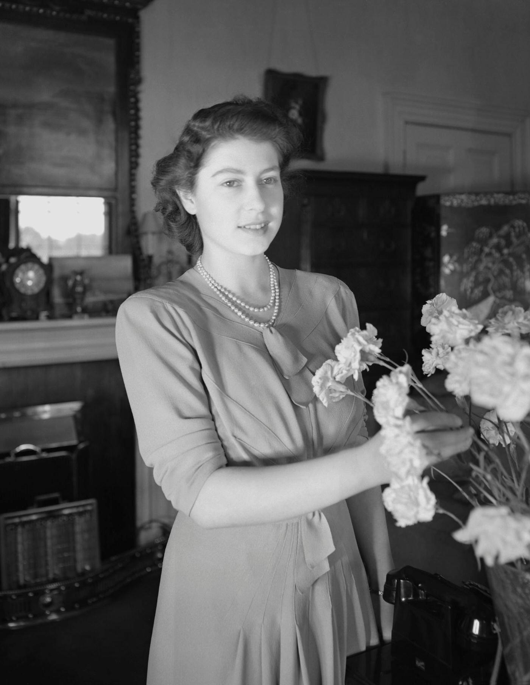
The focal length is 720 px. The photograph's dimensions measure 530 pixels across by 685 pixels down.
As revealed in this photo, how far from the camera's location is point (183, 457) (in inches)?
44.7

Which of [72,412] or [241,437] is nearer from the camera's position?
[241,437]

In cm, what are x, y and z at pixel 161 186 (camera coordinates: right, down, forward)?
(-21, -31, 144)

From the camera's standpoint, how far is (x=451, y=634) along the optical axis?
3.56ft

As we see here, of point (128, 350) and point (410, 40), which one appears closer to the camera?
point (128, 350)

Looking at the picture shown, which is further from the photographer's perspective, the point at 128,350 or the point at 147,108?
the point at 147,108

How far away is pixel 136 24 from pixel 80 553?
2.97 m

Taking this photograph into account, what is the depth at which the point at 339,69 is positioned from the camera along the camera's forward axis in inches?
200

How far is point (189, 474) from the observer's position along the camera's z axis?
1117mm

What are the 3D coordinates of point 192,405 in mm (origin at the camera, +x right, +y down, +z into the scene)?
(-119, 104, 1186)

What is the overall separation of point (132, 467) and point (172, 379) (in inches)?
128

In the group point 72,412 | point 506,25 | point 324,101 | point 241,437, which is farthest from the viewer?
point 506,25

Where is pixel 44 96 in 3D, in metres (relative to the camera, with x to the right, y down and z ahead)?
(-1.20, -1.34, 3.92)

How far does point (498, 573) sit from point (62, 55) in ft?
12.7

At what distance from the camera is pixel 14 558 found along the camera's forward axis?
3584 millimetres

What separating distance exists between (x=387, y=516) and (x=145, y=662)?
126cm

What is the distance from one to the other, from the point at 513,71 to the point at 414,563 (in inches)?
185

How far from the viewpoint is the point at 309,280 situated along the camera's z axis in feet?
5.03

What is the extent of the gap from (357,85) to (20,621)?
160 inches

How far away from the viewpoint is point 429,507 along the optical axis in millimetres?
790

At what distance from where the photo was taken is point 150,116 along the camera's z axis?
428 cm

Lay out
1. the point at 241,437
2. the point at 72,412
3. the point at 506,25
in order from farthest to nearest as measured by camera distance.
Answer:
the point at 506,25
the point at 72,412
the point at 241,437

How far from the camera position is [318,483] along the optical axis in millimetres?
1040
